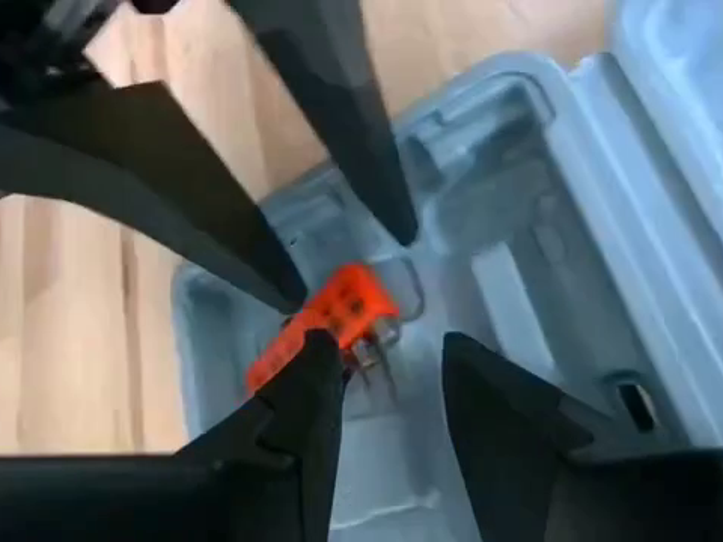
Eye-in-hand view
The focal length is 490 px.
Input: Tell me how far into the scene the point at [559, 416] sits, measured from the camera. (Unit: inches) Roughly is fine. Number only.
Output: 3
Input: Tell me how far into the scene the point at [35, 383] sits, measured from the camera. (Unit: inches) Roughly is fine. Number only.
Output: 9
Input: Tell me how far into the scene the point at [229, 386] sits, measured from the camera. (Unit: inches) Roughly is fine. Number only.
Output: 6
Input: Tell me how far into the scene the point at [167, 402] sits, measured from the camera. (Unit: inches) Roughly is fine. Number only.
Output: 7
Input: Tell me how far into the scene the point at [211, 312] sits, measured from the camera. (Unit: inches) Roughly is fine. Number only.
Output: 6
